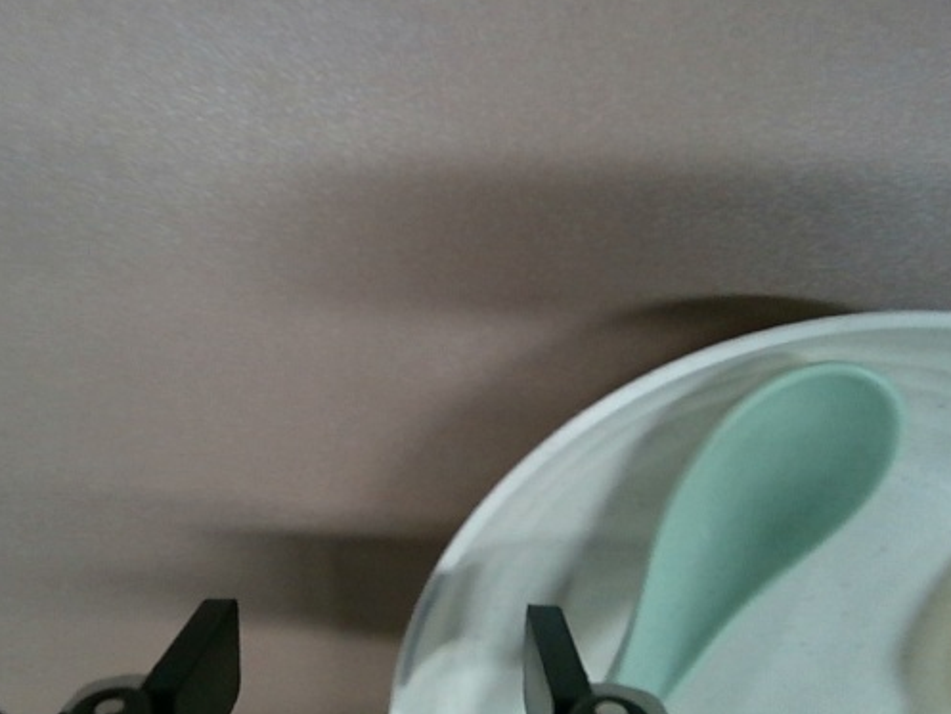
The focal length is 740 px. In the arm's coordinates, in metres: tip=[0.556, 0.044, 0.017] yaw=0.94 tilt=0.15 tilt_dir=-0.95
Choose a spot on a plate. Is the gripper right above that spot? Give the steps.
Plate: at (856, 653)
Where the gripper would land: (388, 622)
Offset right in the picture ~ 0.112 m
Offset up in the picture ~ -0.007 m
Picture right, in the arm's axes = (cos(yaw), sin(yaw)) = (cos(0.94), sin(0.94)) = (0.590, 0.808)
Picture up, in the arm's axes = (-sin(yaw), cos(yaw)) = (-0.808, 0.590)
Move = offset right * picture right + offset up * picture up = 0.112 * (0.590, 0.808) + (-0.007) * (-0.808, 0.590) = (0.072, 0.086) m
Goal = tip + move = (0.556, 0.044) + (0.072, 0.086) = (0.628, 0.130) m
Distance to move = sqrt(0.072**2 + 0.086**2) = 0.112 m
Lined up (within 0.02 m)? 0.112 >= 0.02, so no
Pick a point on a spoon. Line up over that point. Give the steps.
Spoon: at (800, 452)
Where the gripper would land: (388, 622)
Offset right in the picture ~ 0.090 m
Offset up in the picture ~ 0.047 m
Picture right, in the arm's axes = (cos(yaw), sin(yaw)) = (cos(0.94), sin(0.94)) = (0.590, 0.808)
Picture up, in the arm's axes = (-sin(yaw), cos(yaw)) = (-0.808, 0.590)
Move = offset right * picture right + offset up * picture up = 0.090 * (0.590, 0.808) + 0.047 * (-0.808, 0.590) = (0.015, 0.100) m
Goal = tip + move = (0.556, 0.044) + (0.015, 0.100) = (0.571, 0.144) m
Distance to move = sqrt(0.015**2 + 0.100**2) = 0.101 m
Lined up to begin with (within 0.02 m)? 0.101 >= 0.02, so no
